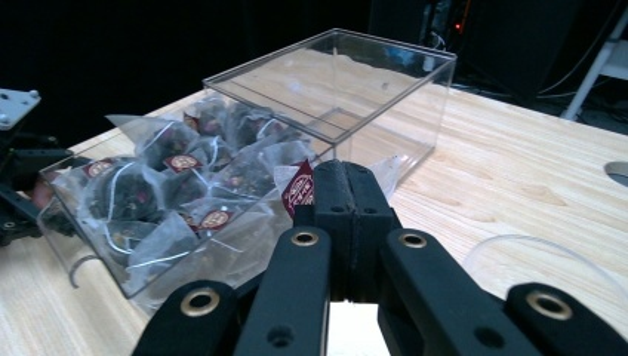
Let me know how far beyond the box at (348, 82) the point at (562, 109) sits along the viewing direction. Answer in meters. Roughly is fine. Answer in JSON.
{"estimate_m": 1.20}

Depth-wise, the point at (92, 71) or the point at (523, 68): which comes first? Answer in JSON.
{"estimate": "point at (92, 71)"}

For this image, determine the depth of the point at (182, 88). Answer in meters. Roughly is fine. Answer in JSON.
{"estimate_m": 1.33}

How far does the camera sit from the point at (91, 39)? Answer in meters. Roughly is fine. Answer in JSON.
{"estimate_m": 1.03}

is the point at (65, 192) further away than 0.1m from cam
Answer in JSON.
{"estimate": true}

